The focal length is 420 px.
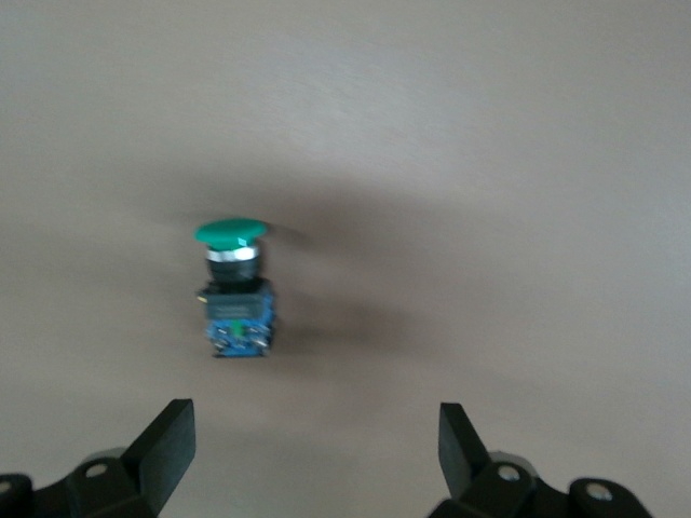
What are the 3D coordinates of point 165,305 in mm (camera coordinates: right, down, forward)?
(-117, 29, 267)

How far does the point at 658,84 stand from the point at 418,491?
305 mm

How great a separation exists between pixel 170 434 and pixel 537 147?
0.237 metres

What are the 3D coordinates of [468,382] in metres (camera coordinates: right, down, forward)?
(0.081, 0.083, 0.282)

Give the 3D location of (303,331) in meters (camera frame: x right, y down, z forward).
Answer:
(-0.029, 0.046, 0.272)

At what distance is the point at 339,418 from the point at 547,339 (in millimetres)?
150

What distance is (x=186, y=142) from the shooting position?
24.3 centimetres

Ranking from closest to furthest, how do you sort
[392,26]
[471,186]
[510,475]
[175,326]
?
1. [510,475]
2. [392,26]
3. [471,186]
4. [175,326]

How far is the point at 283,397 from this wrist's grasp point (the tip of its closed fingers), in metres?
0.129

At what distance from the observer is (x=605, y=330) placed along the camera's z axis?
274 mm

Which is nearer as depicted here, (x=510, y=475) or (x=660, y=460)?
(x=510, y=475)

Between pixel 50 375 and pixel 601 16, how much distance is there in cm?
40.4

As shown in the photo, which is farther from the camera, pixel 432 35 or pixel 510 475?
pixel 432 35

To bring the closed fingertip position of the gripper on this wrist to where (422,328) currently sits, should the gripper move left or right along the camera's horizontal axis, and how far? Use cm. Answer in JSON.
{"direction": "right", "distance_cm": 5.9}

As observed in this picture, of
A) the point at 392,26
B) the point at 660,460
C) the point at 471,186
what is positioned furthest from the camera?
the point at 660,460

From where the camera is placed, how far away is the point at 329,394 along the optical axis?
0.929ft

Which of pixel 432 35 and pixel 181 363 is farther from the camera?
pixel 181 363

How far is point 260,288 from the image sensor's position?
0.797 feet

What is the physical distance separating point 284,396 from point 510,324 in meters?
0.158

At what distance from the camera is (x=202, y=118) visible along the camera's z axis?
24.0cm

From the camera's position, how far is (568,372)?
11.07 inches

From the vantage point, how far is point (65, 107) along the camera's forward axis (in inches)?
9.34

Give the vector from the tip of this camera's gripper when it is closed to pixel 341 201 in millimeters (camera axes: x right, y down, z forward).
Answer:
(7, -96, 88)

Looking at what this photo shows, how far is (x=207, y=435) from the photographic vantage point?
0.290m

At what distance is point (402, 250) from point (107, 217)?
18.1 centimetres

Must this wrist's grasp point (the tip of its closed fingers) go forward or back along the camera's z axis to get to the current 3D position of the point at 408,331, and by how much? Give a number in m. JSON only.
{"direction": "forward", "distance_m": 0.109}

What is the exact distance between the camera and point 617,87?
0.238 meters
